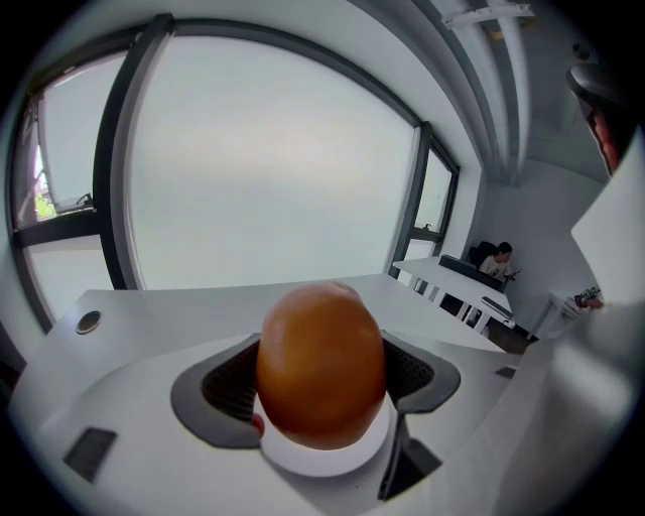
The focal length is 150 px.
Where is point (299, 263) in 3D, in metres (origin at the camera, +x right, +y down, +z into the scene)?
(-0.124, 0.026, 0.806)

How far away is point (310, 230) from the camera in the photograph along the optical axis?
0.77m

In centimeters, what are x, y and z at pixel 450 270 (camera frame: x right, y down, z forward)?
(82.9, 7.7, 81.7)

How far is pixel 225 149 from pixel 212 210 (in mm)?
239

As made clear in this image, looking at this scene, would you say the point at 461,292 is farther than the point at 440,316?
Yes

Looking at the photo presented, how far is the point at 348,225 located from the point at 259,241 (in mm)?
503

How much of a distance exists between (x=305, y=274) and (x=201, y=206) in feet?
1.99

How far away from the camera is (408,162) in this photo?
0.94 metres

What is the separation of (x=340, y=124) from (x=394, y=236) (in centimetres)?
88.9

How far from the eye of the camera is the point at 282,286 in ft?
1.25

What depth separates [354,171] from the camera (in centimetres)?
75.9

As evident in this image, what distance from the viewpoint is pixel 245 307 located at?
11.19 inches

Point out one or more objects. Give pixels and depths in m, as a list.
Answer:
- food (320,362): 0.063 m

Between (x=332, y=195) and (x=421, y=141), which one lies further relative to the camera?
(x=421, y=141)

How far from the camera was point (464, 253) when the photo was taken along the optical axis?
1389 mm

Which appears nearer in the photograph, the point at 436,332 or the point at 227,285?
the point at 436,332

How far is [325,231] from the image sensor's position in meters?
0.81

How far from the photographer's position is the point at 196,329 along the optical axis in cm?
20.5
